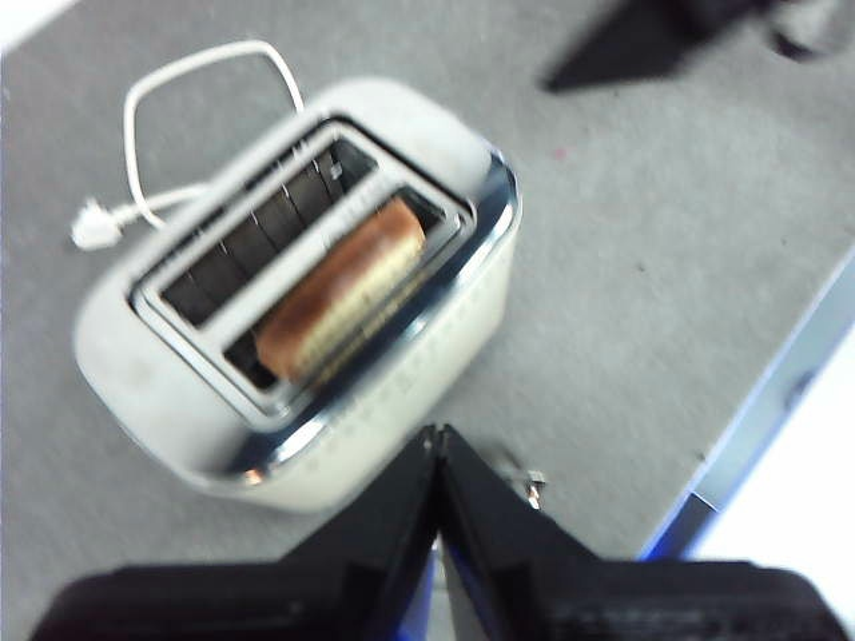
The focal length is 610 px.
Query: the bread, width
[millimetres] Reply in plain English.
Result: The bread is approximately 35mm in width.
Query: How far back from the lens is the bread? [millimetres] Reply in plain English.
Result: The distance between the lens and the bread is 300mm.
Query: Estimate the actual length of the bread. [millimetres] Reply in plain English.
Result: Measured end to end, the bread is approximately 105mm.
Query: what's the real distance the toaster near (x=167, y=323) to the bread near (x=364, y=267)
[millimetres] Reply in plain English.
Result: Straight-line distance, the toaster near (x=167, y=323) to the bread near (x=364, y=267): 109mm.
